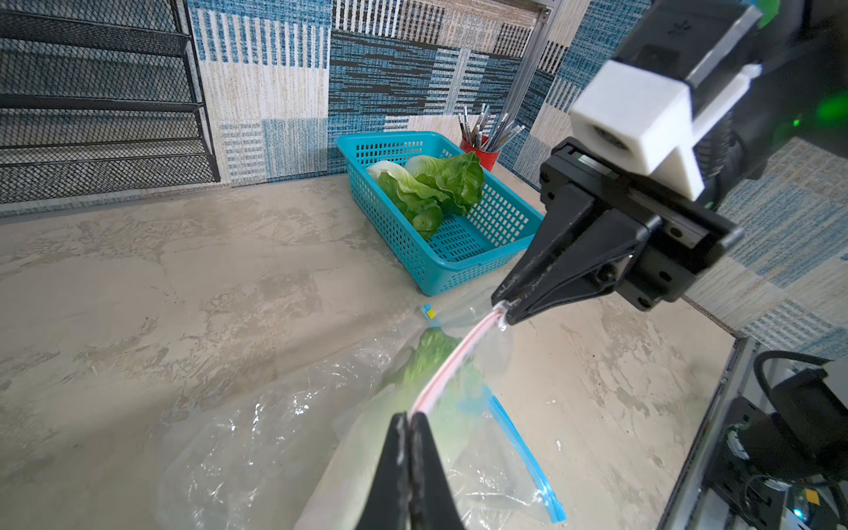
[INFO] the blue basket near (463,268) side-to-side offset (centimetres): right 7
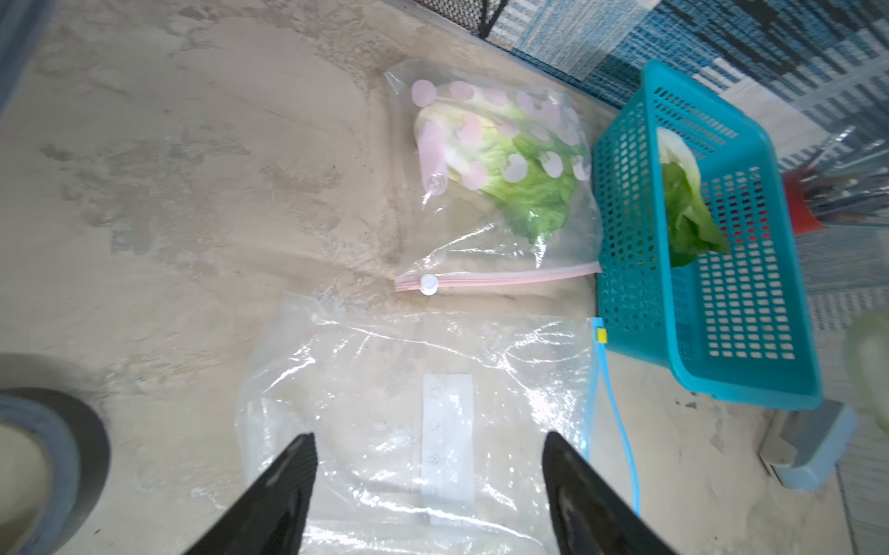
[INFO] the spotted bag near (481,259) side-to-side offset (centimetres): right 5
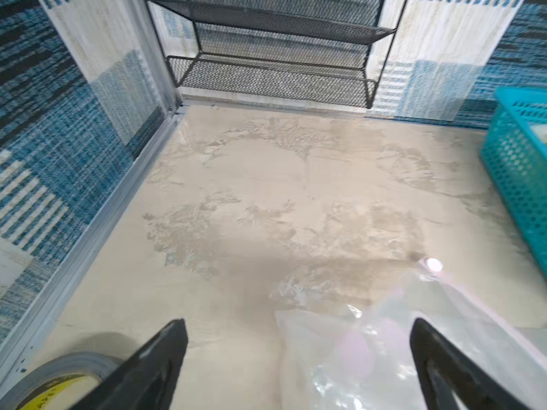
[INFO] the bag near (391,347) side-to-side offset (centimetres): right 10
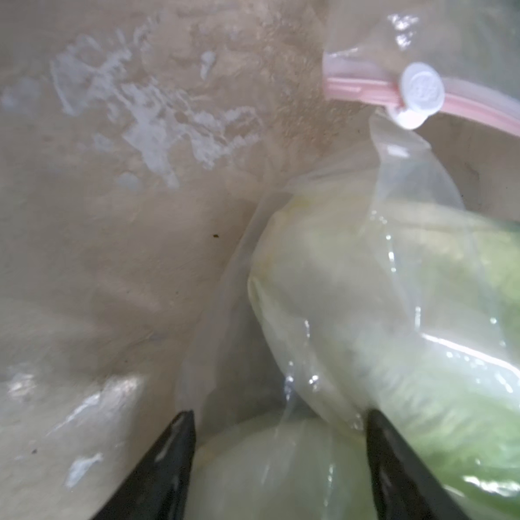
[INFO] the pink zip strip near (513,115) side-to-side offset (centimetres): right 8
